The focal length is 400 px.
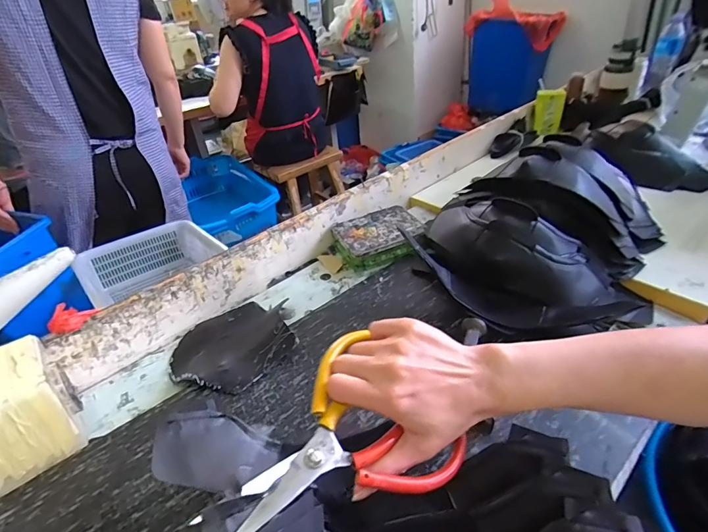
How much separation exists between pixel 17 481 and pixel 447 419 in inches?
18.19

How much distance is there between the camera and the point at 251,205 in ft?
5.535

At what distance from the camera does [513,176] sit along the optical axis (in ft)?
2.132

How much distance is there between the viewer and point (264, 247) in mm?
671

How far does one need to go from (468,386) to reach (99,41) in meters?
1.162

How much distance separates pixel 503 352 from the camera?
0.988ft

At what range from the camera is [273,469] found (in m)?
0.260

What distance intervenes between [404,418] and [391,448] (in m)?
0.027

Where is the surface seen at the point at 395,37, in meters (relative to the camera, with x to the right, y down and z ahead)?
(0.261, -1.444, 2.547)

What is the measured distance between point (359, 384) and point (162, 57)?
1.247m

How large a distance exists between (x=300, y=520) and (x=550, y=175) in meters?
0.588

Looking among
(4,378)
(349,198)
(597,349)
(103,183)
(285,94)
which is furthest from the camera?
(285,94)

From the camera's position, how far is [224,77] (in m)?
1.577

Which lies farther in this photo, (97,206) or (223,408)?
(97,206)

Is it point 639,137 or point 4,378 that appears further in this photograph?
point 639,137

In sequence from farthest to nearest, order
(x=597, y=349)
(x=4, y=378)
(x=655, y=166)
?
(x=655, y=166) → (x=4, y=378) → (x=597, y=349)

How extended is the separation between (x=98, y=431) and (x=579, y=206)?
28.54 inches

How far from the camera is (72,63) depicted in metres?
0.952

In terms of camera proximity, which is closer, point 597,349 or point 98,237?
point 597,349

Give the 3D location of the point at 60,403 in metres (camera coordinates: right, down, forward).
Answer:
(-0.310, 0.145, 0.424)

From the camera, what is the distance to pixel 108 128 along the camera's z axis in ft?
3.475

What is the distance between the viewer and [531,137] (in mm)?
1095

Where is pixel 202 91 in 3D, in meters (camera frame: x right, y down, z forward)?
(-0.773, -0.887, 2.049)
